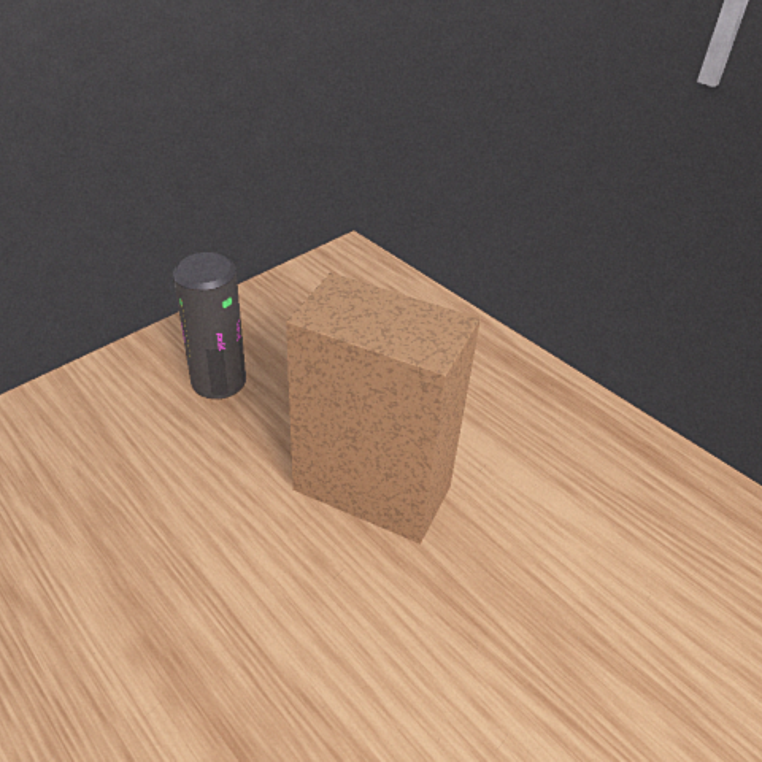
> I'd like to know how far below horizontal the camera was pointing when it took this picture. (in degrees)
43
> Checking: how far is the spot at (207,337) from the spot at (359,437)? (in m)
0.184
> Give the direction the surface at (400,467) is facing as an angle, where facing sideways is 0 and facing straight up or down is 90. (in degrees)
0
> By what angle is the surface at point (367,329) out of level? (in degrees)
0
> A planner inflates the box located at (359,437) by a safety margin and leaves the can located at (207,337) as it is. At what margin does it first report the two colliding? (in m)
0.102
